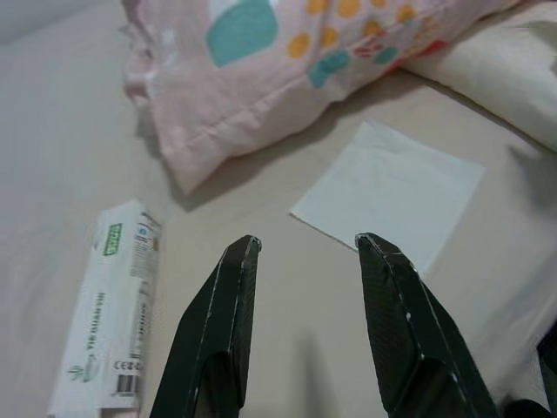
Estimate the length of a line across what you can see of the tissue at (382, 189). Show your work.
Actual size ≈ 10.1 cm
Edges: (333, 162), (454, 228)
Apparent size = √((454 - 333)² + (228 - 162)²) = 138 px
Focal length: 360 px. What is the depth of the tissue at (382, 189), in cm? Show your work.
Distance = focal length · actual size / apparent size = 360 · 10.1 / 138 = 26.3 cm
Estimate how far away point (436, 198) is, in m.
0.258
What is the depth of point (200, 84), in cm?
23.7
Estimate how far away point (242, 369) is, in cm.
7.6
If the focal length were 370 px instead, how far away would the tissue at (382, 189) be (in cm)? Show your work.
Distance = focal length · actual size / apparent size = 370 · 10.1 / 138 = 27.1 cm
